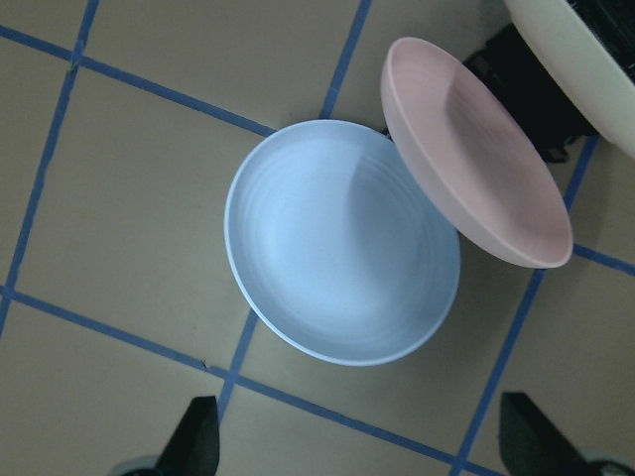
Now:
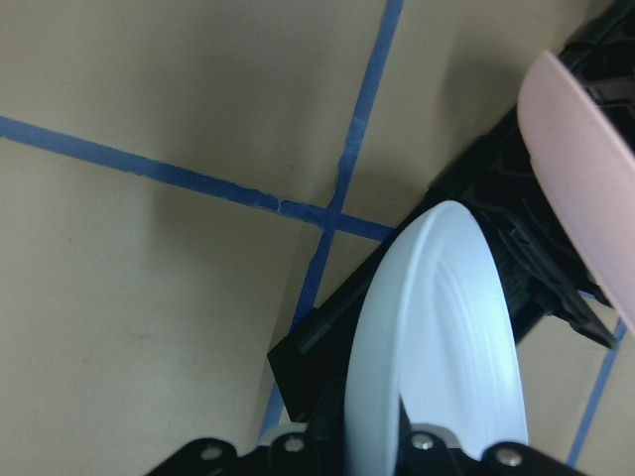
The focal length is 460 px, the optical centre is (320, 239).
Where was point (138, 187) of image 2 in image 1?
[203, 120]
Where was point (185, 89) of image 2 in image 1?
[233, 68]
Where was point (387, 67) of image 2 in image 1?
[353, 58]
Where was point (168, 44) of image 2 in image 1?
[226, 43]
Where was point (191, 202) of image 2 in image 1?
[231, 131]
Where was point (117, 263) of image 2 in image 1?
[188, 161]
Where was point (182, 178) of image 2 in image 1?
[227, 116]
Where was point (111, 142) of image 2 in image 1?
[193, 94]
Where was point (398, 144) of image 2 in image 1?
[358, 105]
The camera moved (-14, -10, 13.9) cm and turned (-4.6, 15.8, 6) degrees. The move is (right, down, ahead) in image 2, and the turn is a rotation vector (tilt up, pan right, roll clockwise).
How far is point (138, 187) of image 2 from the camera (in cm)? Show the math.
Same point in image 1: (203, 120)
Lens distortion: small
Without the rotation = (203, 120) rotated by (4.6, -15.8, -6) degrees = (32, 84)
Shift in x = 32 - 138 = -106 px
Pixels from centre = 32 - 320 = -288 px
Depth = (focal length × move right - pixels from centre × move ahead) / shift = (460 × (-14) - (-288) × 13.9) / (-106) = (-6440 - (-4003.2)) / (-106) = -2436.8 / (-106) = 23.0 cm
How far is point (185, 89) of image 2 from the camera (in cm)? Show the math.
Same point in image 1: (233, 68)
Lens distortion: small
Without the rotation = (233, 68) rotated by (4.6, -15.8, -6) degrees = (62, 22)
Shift in x = 62 - 185 = -123 px
Pixels from centre = 62 - 320 = -258 px
Depth = (focal length × move right - pixels from centre × move ahead) / shift = (460 × (-14) - (-258) × 13.9) / (-123) = (-6440 - (-3586.2)) / (-123) = -2853.8 / (-123) = 23.2 cm
